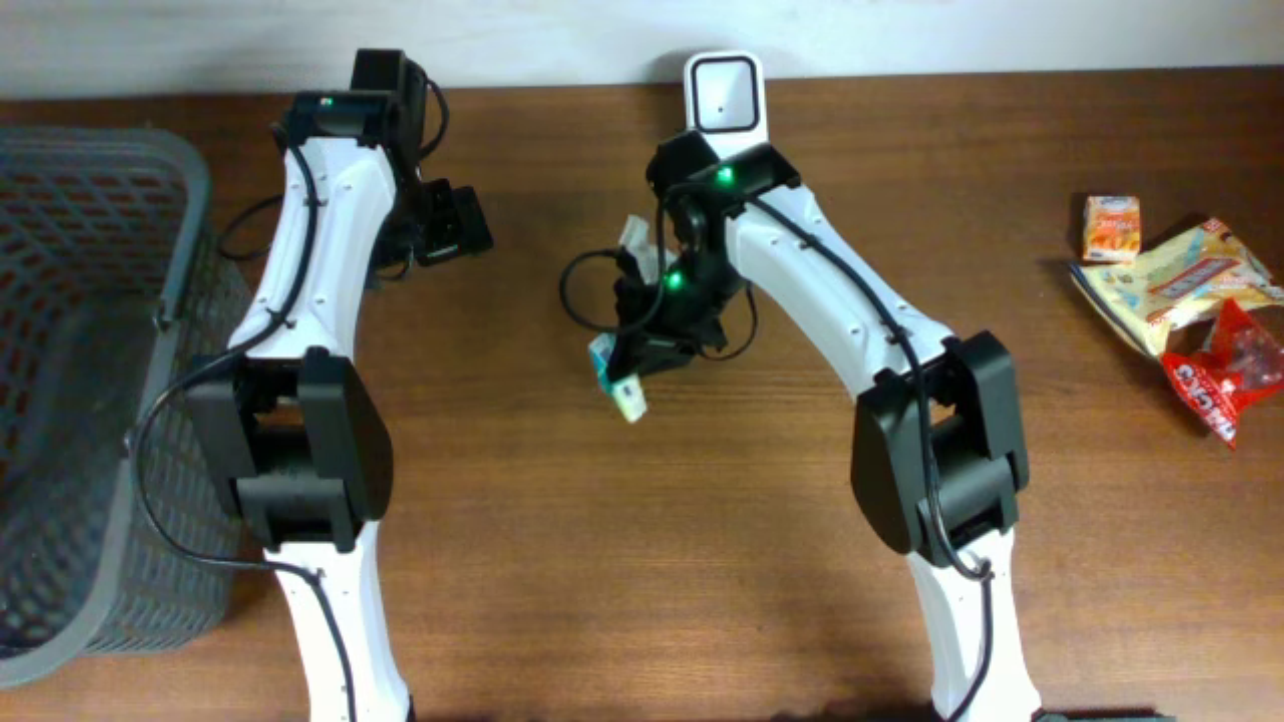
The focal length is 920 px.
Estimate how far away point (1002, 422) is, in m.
0.54
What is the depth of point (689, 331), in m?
0.78
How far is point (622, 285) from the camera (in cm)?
77.8
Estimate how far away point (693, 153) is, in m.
0.74
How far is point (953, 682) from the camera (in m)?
0.66
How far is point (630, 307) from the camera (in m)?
0.77
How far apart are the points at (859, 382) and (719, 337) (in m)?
0.27
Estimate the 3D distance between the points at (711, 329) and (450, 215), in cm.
25.5
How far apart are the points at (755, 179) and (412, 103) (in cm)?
29.3
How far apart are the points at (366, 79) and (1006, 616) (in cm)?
61.7
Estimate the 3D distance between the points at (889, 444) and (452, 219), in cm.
46.7
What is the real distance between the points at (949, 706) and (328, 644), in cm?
44.6
